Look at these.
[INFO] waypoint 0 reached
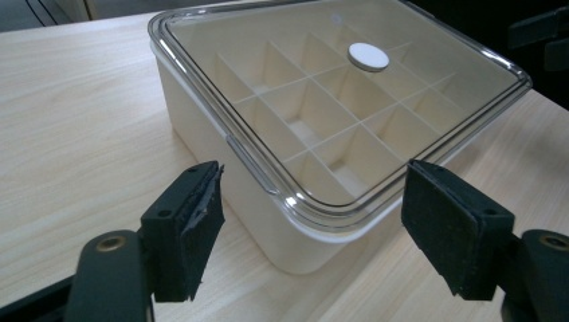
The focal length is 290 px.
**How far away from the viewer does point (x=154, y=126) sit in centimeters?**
25.1 cm

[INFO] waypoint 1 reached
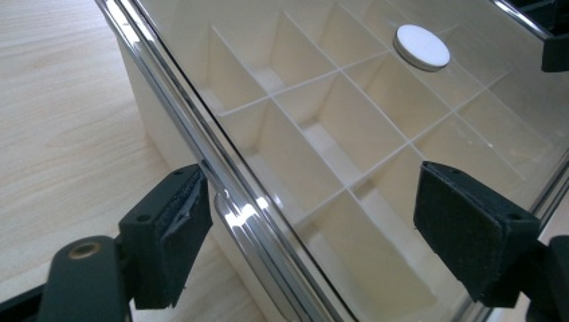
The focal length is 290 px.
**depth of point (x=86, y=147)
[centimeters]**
16.6 cm

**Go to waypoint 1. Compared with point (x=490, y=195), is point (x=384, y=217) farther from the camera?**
yep

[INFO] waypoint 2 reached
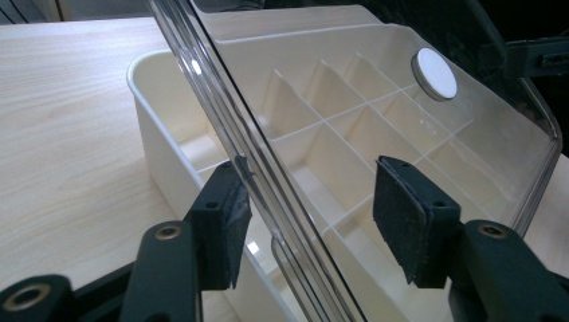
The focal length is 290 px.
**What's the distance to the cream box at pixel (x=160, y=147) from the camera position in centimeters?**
14.9 cm

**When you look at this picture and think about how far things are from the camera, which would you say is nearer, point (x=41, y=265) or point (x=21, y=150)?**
point (x=41, y=265)

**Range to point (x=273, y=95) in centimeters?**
24.4 cm

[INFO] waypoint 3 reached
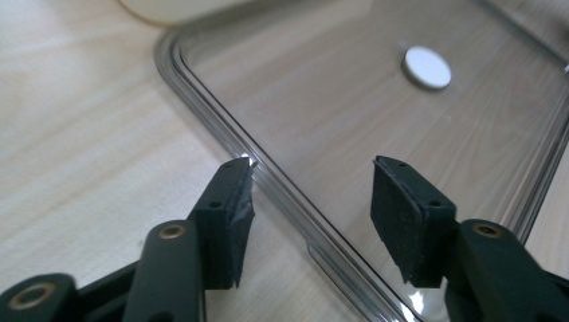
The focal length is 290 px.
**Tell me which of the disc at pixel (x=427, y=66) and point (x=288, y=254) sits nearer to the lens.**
point (x=288, y=254)

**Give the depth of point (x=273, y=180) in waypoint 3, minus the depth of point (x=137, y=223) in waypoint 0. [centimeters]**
-6.2 cm

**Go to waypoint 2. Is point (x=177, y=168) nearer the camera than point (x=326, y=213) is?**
yep

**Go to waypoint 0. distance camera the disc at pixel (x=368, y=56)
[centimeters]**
23.8 cm

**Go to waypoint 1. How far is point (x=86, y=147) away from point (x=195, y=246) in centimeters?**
12.5 cm

